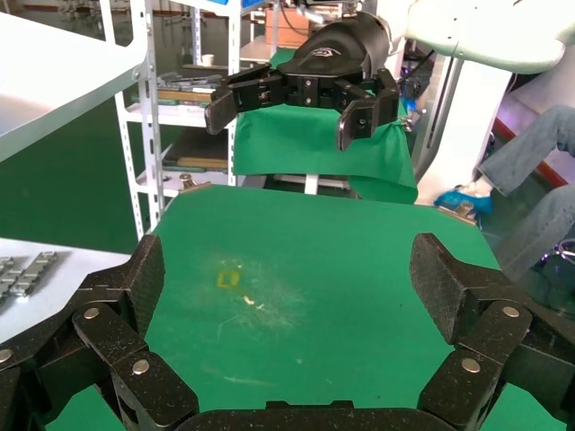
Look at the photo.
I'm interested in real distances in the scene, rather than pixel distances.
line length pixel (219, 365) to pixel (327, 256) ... 27.5 centimeters.
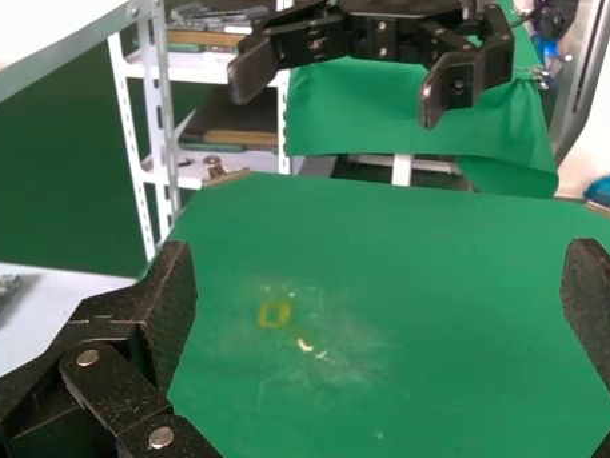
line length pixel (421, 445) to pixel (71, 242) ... 176.8 centimeters.
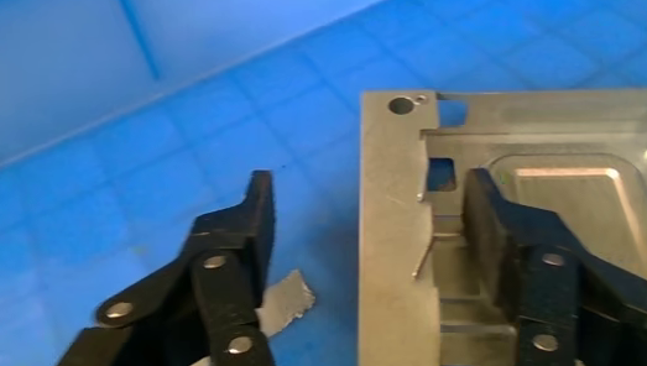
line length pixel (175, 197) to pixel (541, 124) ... 18.1 centimeters.
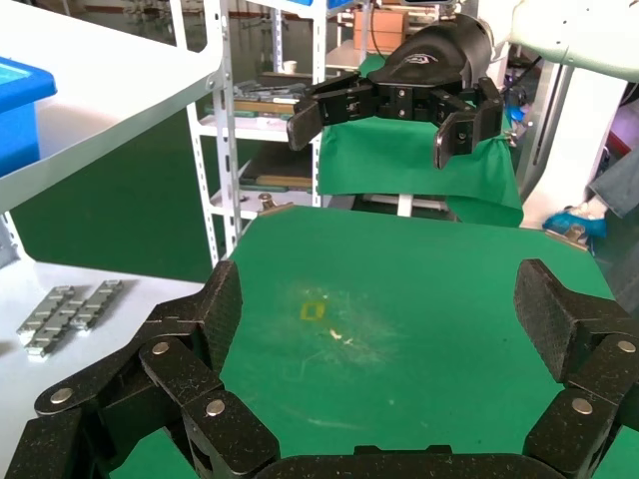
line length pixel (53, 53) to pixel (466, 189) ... 110.3 centimeters.
